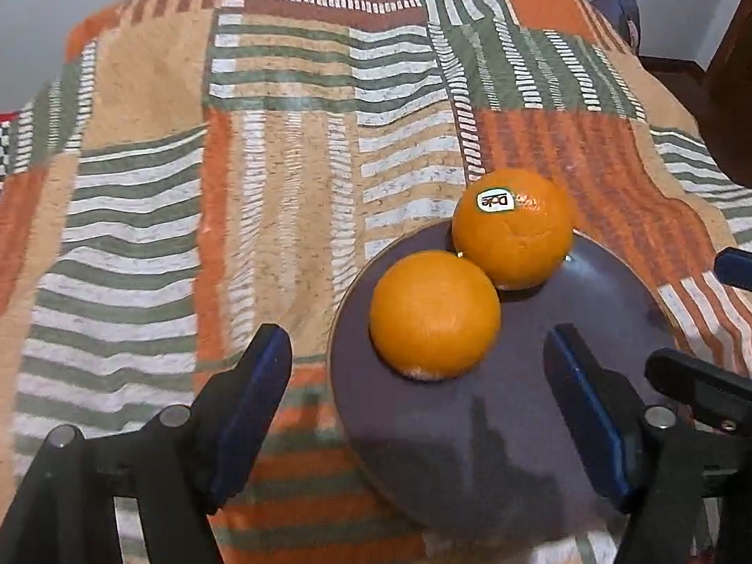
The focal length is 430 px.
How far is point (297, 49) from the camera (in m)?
0.327
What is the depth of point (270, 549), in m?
0.145
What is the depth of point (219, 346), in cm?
20.8
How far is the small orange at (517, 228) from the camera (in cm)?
23.5
